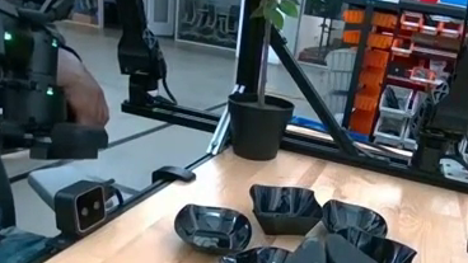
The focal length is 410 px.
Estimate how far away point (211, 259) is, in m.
0.438
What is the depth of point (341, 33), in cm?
311.3
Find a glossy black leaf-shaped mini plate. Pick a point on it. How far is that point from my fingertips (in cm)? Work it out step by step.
Where the fingertips would meet: at (319, 250), depth ~ 10.9 cm
Glossy black leaf-shaped mini plate: at (214, 229), depth ~ 46.4 cm
Ahead = object depth - fingertip depth = 46.4 - 10.9 = 35.5 cm
Right of the fingertips ~ -8.3 cm
Down from the fingertips ~ 3.6 cm
Straight-line distance = sqrt(ahead**2 + right**2 + down**2) = sqrt(35.5**2 + (-8.3)**2 + 3.6**2) = 36.6 cm
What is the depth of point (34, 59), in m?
0.400
